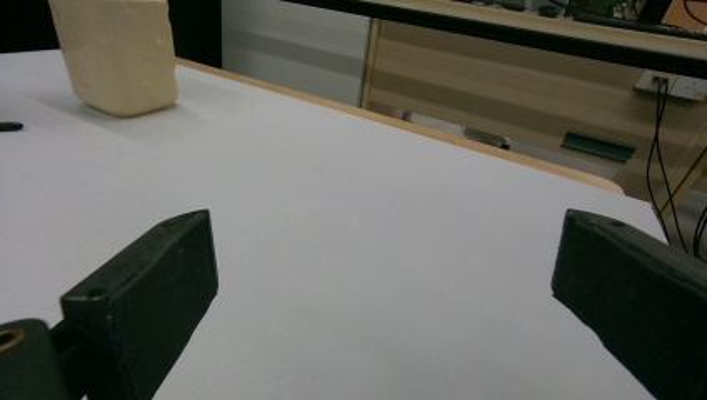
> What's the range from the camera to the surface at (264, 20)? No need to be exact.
1.60 m
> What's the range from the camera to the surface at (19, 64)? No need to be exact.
0.48 m
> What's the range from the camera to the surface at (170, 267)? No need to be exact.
0.07 m
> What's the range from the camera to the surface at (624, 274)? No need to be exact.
0.07 m
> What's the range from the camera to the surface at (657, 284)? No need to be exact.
0.07 m
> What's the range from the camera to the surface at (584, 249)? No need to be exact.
0.08 m
